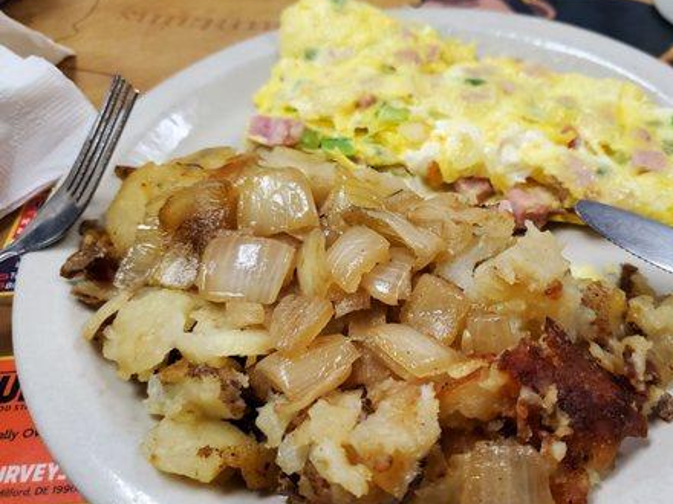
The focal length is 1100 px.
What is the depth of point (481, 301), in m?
0.30
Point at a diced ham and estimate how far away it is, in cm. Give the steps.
Pixel: (276, 130)
Edges: (250, 129), (302, 133)
Span in the image = √((302 − 250)² + (133 − 129)²) = 52 px
Real span ≈ 1.9 cm
Distance = focal length × real span / span in the image = 1100 × 1.9 / 52 = 40.2 cm
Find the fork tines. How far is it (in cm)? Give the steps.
Pixel: (100, 141)
Edges: (74, 200), (126, 81)
Span in the image = √((126 − 74)² + (200 − 81)²) = 130 px
Real span ≈ 4.2 cm
Distance = focal length × real span / span in the image = 1100 × 4.2 / 130 = 35.5 cm
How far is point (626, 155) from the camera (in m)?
0.38
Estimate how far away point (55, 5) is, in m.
0.51
